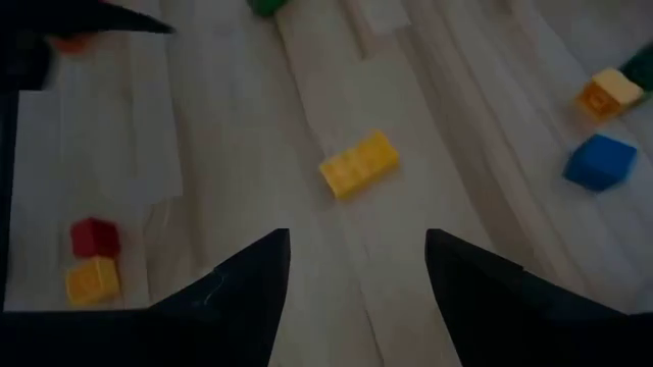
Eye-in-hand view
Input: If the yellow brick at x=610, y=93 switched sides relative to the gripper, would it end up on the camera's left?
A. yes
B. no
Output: A
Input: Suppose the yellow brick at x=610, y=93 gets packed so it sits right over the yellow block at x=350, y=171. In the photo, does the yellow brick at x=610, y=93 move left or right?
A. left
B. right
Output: A
